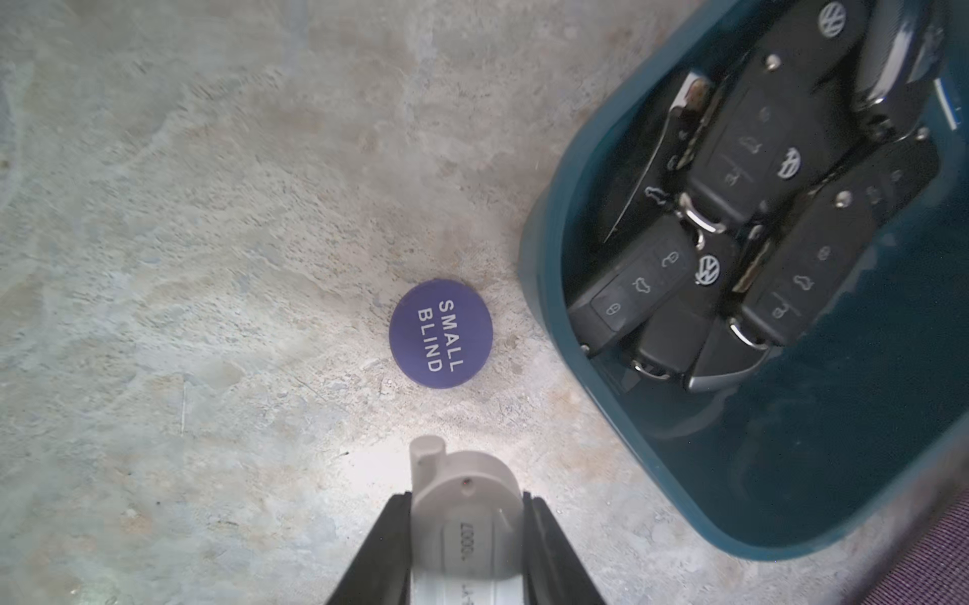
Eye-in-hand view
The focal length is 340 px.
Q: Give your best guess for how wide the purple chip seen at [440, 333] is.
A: approximately 4.6 cm
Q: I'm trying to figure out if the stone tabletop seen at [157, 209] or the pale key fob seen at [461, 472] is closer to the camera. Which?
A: the pale key fob
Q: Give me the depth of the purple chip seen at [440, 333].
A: approximately 15.1 cm
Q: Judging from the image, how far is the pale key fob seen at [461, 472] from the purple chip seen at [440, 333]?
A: approximately 7.6 cm
